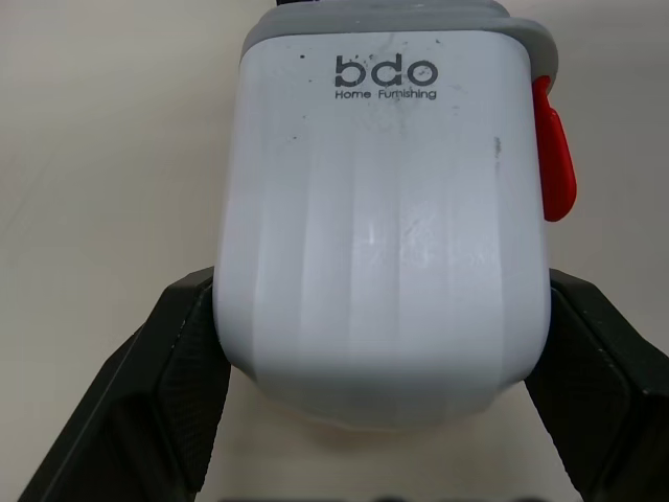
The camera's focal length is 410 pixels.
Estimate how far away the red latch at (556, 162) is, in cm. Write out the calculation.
Actual span ≈ 2.9 cm
Endpoints: (548, 78), (562, 217)
Apparent span = √((562 - 548)² + (217 - 78)²) = 140 px
Depth = focal length × actual span / apparent span = 410 × 2.9 / 140 = 8.5 cm
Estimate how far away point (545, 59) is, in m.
0.081
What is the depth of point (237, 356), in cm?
7.0
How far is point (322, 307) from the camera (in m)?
0.065
